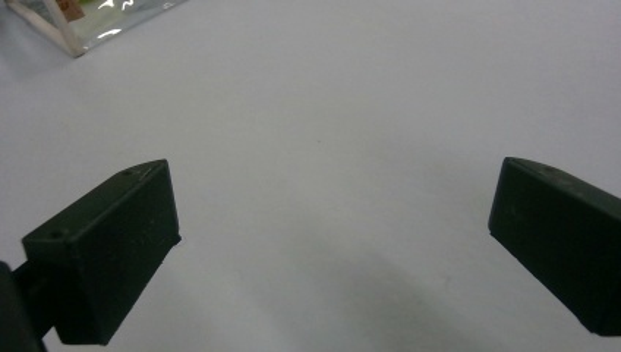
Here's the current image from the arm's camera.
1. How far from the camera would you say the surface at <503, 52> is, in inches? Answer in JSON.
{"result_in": 8.8}
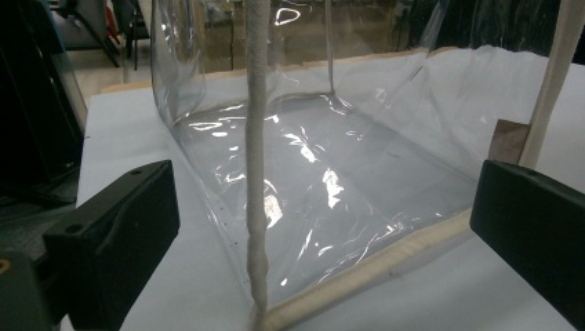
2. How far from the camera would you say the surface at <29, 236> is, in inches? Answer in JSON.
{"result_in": 41.9}
